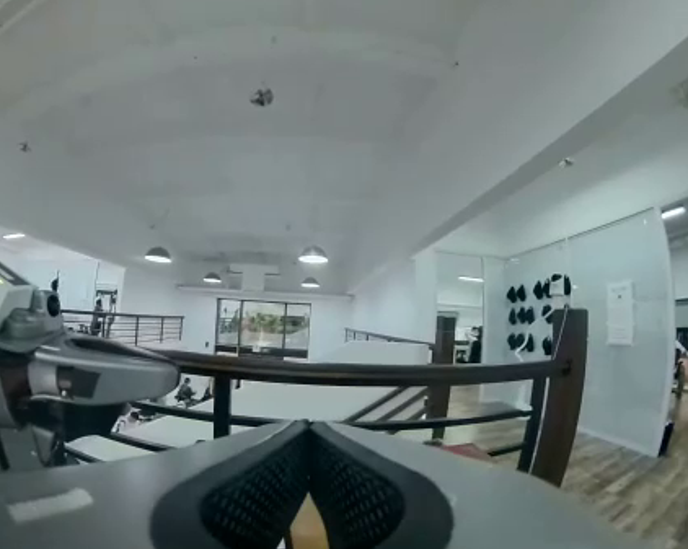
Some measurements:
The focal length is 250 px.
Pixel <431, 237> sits 2.7 metres from the camera.
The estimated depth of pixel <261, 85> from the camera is 2.2 metres.
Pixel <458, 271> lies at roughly 3.8 metres from the camera.
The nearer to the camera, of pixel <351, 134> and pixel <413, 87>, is pixel <413, 87>.
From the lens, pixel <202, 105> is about 2.2 metres away.
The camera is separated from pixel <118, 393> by 0.1 metres.
